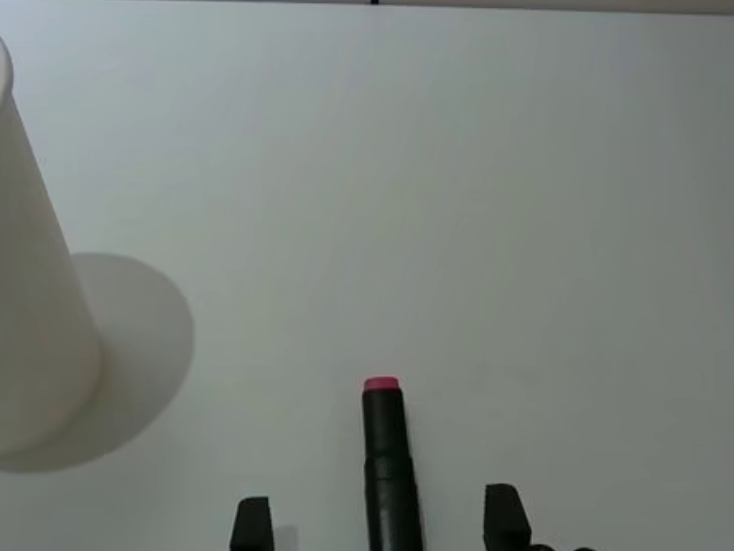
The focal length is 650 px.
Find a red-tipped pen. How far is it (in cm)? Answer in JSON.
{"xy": [395, 546], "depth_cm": 18.8}
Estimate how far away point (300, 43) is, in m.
0.35
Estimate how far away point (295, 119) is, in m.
0.32
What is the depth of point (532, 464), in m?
0.22
